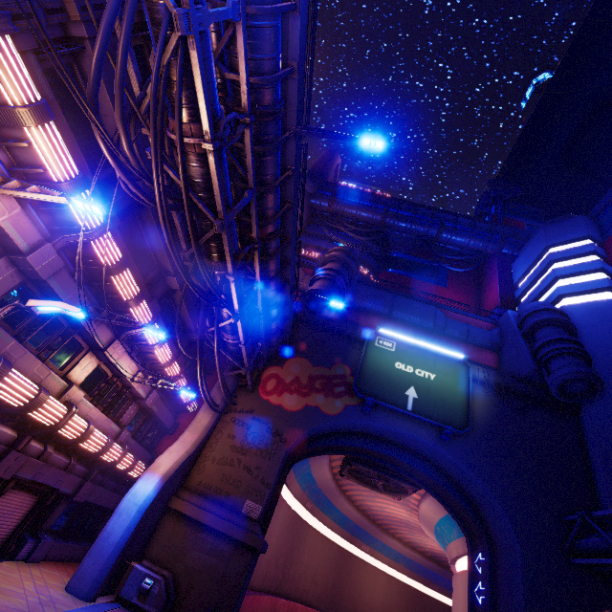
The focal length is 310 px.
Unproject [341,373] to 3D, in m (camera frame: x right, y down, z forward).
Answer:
(2.56, 4.81, 21.84)

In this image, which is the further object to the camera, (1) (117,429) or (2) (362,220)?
(2) (362,220)

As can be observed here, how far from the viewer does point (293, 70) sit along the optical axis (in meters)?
10.0

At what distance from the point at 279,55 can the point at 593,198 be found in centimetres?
7307

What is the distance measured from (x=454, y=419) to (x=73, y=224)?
2188 cm

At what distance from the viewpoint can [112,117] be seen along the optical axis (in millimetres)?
9930

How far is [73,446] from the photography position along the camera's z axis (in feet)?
41.5

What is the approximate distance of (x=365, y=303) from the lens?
2836 cm

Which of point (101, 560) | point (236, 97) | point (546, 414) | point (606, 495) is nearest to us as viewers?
point (236, 97)

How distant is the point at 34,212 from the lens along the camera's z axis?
882 cm

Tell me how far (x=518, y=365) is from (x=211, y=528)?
22.6 meters

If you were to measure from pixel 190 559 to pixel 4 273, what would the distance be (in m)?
14.6

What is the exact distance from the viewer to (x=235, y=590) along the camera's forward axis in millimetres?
13953

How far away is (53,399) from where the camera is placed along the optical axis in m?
10.4

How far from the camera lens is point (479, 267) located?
46219mm

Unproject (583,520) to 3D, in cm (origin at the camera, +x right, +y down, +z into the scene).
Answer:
(1543, 1193, 1700)

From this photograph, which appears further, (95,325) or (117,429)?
(117,429)

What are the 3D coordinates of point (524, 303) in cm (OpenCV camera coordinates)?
(2339, -26, 3275)

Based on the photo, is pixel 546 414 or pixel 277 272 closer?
pixel 277 272

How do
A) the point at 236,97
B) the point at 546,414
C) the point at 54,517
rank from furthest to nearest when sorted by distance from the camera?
the point at 546,414
the point at 54,517
the point at 236,97

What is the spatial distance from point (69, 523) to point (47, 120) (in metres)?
17.1

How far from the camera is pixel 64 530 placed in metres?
14.4

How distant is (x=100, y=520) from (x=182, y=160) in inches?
773
